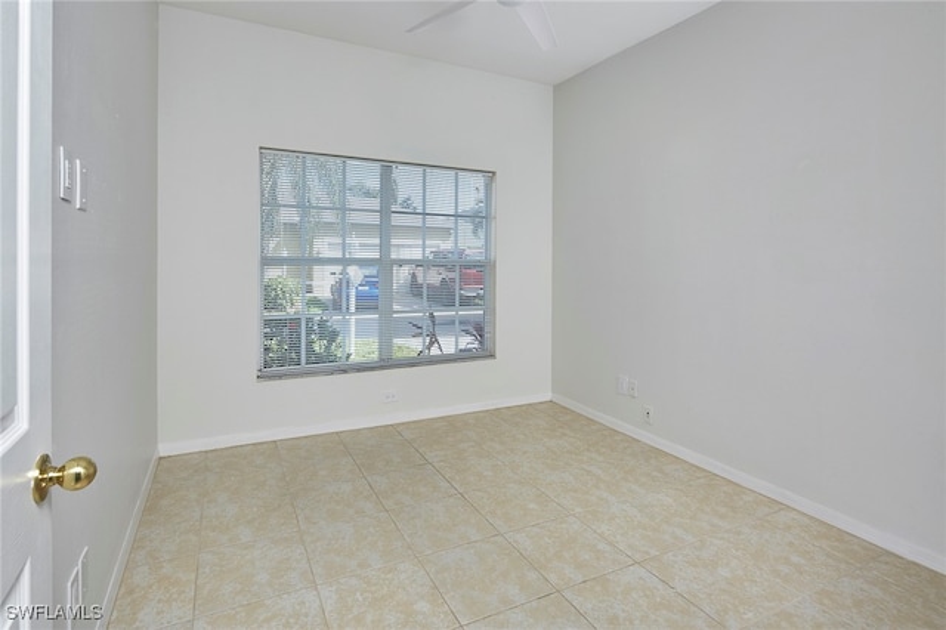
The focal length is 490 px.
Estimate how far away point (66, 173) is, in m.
1.224
